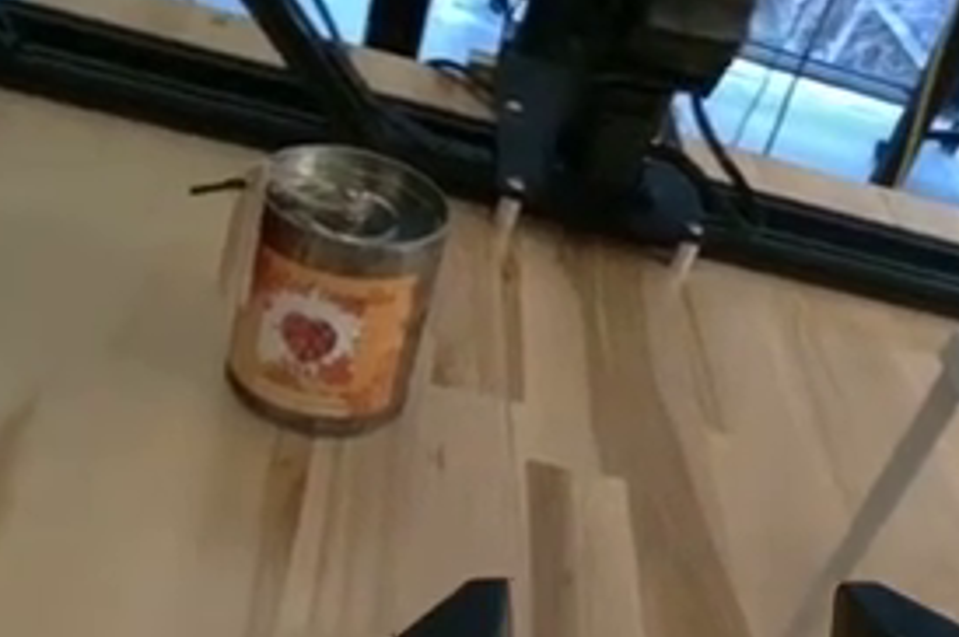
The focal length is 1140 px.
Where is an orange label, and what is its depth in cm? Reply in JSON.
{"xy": [320, 337], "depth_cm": 43.0}
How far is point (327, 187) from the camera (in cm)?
43.1
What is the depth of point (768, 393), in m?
0.588
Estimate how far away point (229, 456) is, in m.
0.433
